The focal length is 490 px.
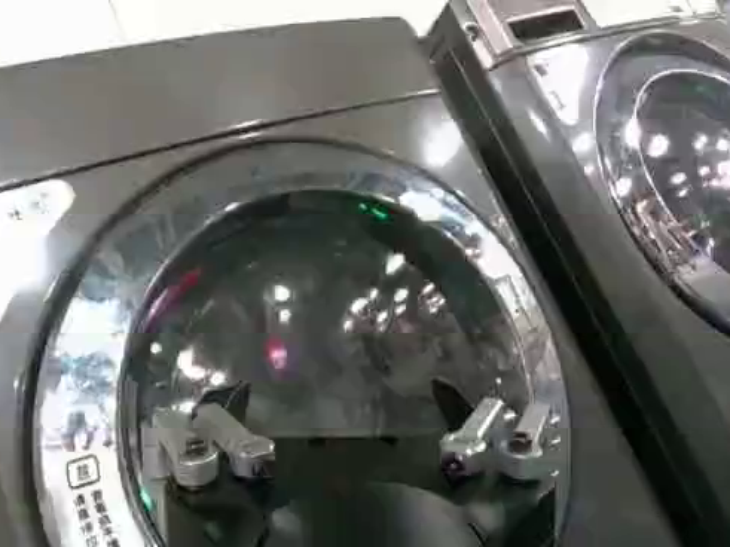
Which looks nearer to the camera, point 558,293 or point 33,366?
point 33,366

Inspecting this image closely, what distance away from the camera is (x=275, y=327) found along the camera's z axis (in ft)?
1.679

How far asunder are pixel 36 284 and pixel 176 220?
5.24 inches

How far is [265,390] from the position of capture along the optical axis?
1.612 feet

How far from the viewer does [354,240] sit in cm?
55.8

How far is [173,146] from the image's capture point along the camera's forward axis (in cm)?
48.3

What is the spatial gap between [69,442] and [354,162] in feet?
1.264

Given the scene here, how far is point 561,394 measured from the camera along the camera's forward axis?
55.8 centimetres

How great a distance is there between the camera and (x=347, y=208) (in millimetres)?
542

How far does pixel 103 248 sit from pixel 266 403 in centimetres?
21.6

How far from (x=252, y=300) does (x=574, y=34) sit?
0.675 metres

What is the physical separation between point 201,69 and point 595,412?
60.1 cm

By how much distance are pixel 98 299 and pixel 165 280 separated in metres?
0.060

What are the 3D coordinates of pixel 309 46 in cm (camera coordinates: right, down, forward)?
(-6.8, -27.4, 58.8)

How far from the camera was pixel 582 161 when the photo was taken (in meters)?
0.724

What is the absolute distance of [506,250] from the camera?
0.588 metres

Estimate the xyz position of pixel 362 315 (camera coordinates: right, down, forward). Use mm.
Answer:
(-5, 47, 551)

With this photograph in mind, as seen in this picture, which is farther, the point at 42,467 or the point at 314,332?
the point at 314,332

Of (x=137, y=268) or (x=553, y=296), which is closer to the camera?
(x=137, y=268)

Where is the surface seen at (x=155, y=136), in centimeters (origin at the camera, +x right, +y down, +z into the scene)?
(-21.3, -13.9, 47.8)

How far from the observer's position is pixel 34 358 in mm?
389
